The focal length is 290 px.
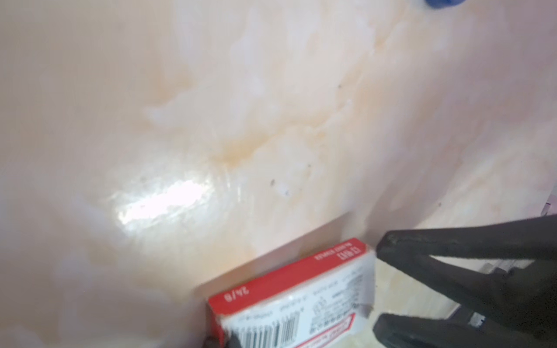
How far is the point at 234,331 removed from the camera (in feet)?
0.280

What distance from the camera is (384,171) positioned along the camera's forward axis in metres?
0.140

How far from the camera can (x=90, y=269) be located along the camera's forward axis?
5.8 cm

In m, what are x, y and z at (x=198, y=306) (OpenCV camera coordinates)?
(-0.025, 0.038, 0.085)

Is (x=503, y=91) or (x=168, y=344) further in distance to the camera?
(x=503, y=91)

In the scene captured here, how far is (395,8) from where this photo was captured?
10.8 centimetres

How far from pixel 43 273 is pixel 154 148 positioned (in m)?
0.033

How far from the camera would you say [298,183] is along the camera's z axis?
3.98 inches

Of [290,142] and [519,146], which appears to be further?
[519,146]

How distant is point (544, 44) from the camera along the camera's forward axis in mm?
239

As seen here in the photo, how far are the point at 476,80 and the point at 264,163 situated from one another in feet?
0.472

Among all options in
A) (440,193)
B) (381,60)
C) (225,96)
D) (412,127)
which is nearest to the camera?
(225,96)

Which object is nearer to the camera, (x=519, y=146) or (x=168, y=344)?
(x=168, y=344)

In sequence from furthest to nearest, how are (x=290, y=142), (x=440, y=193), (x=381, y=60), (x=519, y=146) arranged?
(x=519, y=146), (x=440, y=193), (x=381, y=60), (x=290, y=142)

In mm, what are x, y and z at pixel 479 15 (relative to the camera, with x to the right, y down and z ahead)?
(86, -65, 154)

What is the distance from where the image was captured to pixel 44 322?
0.054 metres

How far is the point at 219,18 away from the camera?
64mm

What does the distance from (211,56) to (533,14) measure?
0.215 metres

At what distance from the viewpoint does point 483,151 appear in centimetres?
23.0

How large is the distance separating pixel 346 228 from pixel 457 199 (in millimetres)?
131

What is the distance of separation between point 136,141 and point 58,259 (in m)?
0.028

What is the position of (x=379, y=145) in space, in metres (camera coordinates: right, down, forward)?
(0.039, -0.010, 0.130)
